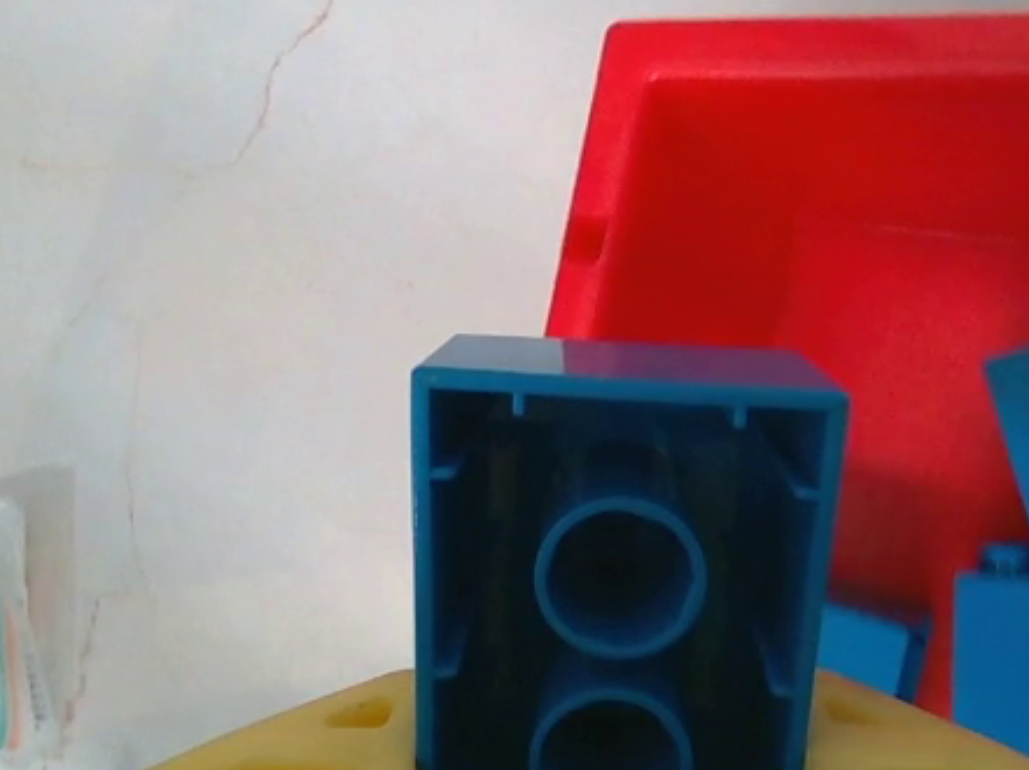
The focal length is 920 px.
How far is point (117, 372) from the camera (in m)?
0.319
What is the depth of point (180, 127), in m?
0.318
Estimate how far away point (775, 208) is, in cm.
17.9
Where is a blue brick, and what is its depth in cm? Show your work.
Location: (626, 502)
Opposite edges: (419, 635), (816, 651)
Apparent span = sqrt((816 - 419)^2 + (651 - 635)^2) = 397 px
Real span ≈ 3.0 cm
Distance from the camera = focal length * real span / apparent span = 920 * 3.0 / 397 = 7.0 cm
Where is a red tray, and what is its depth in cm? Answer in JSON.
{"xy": [894, 199], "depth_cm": 17.0}
